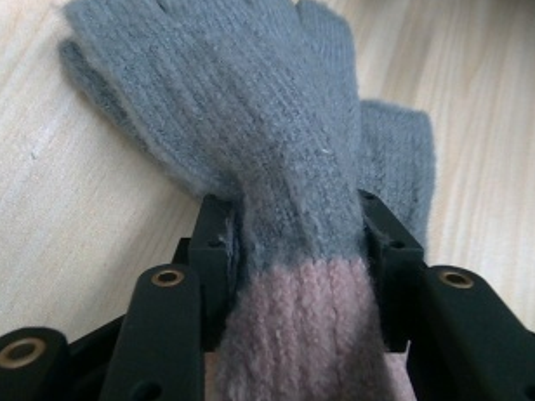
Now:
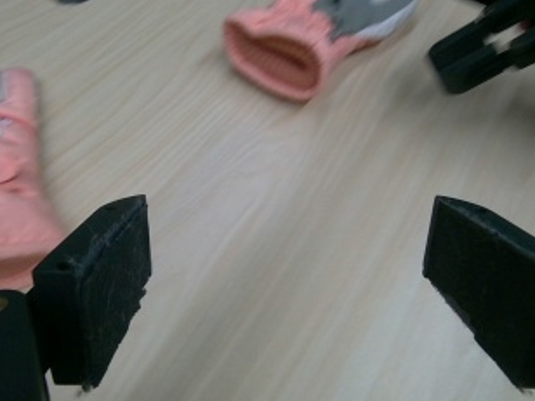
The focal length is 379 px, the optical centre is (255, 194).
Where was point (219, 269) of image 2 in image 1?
out of view
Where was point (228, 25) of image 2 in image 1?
out of view
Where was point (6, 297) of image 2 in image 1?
on the gripper
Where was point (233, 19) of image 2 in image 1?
out of view
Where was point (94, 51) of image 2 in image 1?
out of view
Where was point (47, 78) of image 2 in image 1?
out of view
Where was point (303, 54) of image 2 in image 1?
out of view
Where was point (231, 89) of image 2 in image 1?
out of view
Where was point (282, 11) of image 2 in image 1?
out of view
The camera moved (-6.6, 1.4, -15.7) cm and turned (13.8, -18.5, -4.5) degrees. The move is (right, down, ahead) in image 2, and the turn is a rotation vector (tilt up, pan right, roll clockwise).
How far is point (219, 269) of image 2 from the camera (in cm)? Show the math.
In image 1: out of view, so can't triangulate
Estimated depth: about 24.4 cm
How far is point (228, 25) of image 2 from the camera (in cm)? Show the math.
In image 1: out of view, so can't triangulate
Estimated depth: about 30.7 cm
